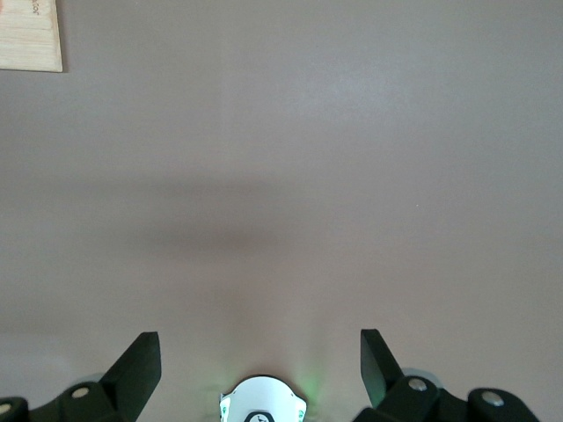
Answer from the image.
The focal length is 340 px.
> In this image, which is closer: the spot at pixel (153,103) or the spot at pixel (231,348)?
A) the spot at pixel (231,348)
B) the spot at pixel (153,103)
B) the spot at pixel (153,103)
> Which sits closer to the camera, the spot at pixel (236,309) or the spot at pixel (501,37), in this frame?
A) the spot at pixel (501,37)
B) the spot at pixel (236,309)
A) the spot at pixel (501,37)
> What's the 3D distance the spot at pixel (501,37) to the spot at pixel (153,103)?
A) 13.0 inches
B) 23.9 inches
B) 23.9 inches
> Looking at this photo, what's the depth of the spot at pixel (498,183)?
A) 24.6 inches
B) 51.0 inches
A) 24.6 inches
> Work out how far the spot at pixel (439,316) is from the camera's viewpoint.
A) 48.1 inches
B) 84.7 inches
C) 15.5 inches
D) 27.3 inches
D) 27.3 inches
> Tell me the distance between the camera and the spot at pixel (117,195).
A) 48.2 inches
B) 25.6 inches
B) 25.6 inches
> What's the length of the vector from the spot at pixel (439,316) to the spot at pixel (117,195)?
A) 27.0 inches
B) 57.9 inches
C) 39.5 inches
A) 27.0 inches
